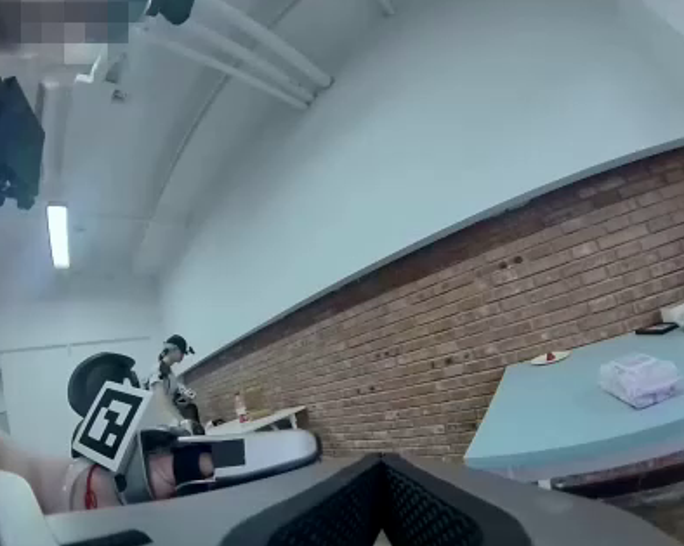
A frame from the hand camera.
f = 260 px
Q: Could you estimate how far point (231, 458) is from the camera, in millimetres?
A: Roughly 149 millimetres from the viewpoint.
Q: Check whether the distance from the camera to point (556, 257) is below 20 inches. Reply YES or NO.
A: NO.
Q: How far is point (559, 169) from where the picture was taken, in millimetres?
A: I'd estimate 847 millimetres.
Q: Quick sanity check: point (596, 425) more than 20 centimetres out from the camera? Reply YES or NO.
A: YES.
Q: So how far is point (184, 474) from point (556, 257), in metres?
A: That's roughly 1.307 metres.
